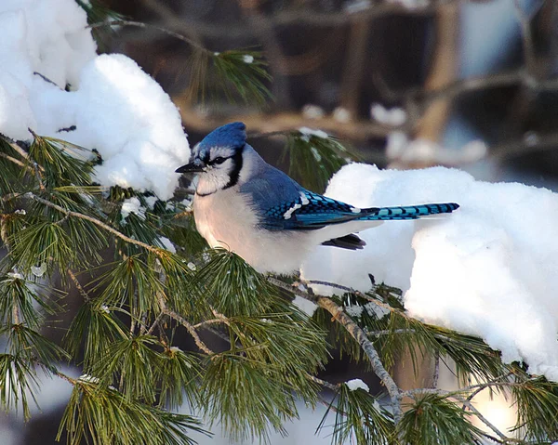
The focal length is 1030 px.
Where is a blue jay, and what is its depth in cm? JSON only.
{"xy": [273, 205], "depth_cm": 92.4}
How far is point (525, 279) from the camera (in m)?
0.79
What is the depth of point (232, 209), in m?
0.91
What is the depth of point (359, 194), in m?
0.94
